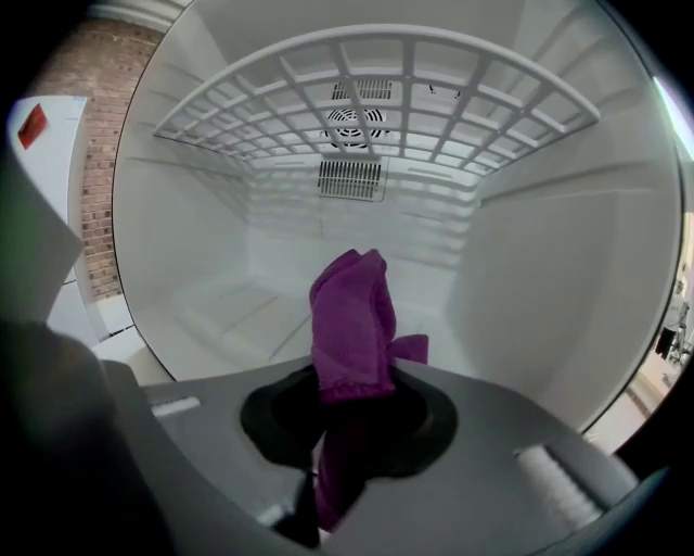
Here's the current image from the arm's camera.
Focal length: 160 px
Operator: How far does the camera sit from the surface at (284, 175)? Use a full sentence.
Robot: The camera is separated from the surface at (284, 175) by 8.7 in.
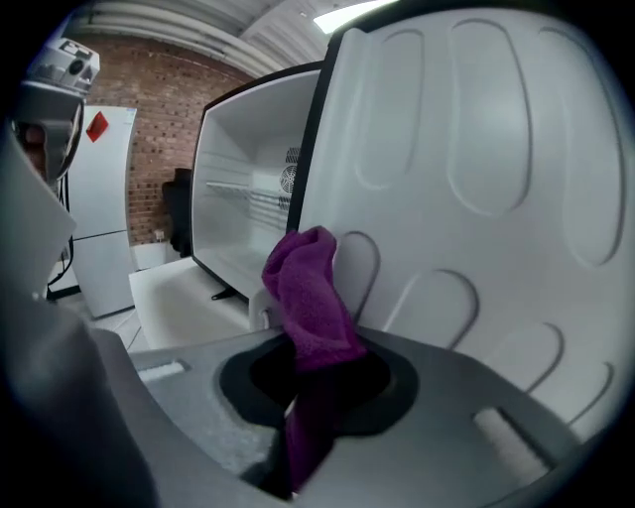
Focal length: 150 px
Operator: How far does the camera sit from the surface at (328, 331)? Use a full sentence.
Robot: The camera is separated from the surface at (328, 331) by 3.2 in.
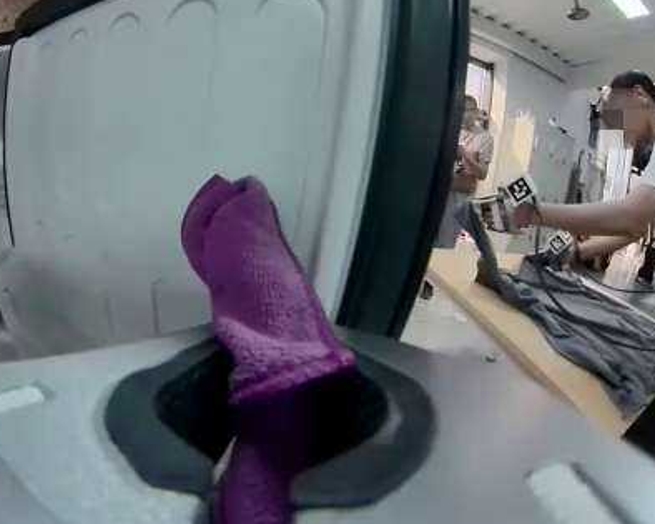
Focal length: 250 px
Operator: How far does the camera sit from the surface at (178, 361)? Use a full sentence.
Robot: The camera is separated from the surface at (178, 361) by 2.7 in.
